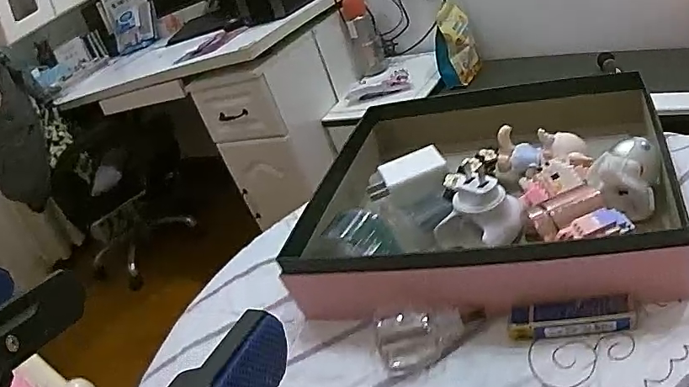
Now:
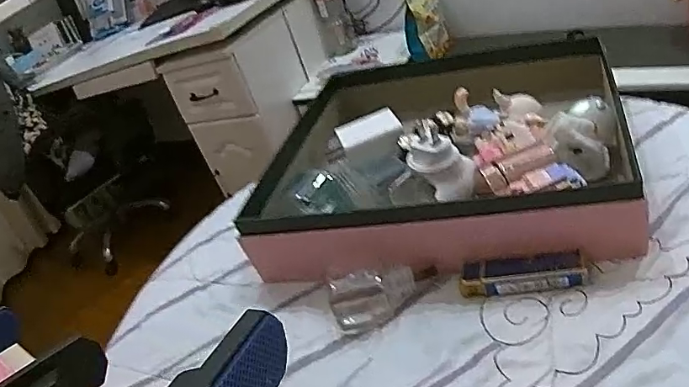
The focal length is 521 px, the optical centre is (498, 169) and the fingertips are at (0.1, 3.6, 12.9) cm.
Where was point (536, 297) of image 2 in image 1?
[583, 341]
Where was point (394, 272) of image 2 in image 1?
[441, 314]
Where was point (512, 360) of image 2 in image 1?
out of view
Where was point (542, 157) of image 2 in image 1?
[589, 200]
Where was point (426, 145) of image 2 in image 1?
[473, 186]
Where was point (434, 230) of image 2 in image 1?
[483, 275]
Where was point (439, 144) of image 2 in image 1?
[486, 185]
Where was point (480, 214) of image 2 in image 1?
[530, 260]
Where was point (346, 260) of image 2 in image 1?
[393, 302]
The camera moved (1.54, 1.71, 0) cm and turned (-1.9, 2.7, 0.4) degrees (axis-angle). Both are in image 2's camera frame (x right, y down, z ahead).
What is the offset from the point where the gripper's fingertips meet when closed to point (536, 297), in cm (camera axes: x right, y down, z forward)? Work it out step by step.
In image 1: (583, 341)
Lens distortion: too large to triangulate
Depth ≈ 30.9 cm
Right of the camera = (x - centre x) · depth / focal length = (536 - 498) · 30.9 / 521 = 2.3 cm
Down from the camera = (y - centre y) · depth / focal length = (297 - 169) · 30.9 / 521 = 7.6 cm
From the fingertips = (right, down, depth) - fingertips = (2.3, 7.6, 30.9) - (0.1, 3.6, 12.9) = (2.2, 4.0, 18.0) cm
If I closed now, would that point be between the fingertips? no
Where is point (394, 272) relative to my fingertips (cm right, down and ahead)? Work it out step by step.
In image 1: (441, 314)
Lens distortion: too large to triangulate
Depth ≈ 32.9 cm
Right of the camera ≈ -6.8 cm
Down from the camera ≈ 6.6 cm
From the fingertips = (right, down, depth) - fingertips = (-6.8, 6.6, 32.9) - (0.1, 3.6, 12.9) = (-6.9, 3.0, 20.0) cm
If I closed now, would that point be between the fingertips? no
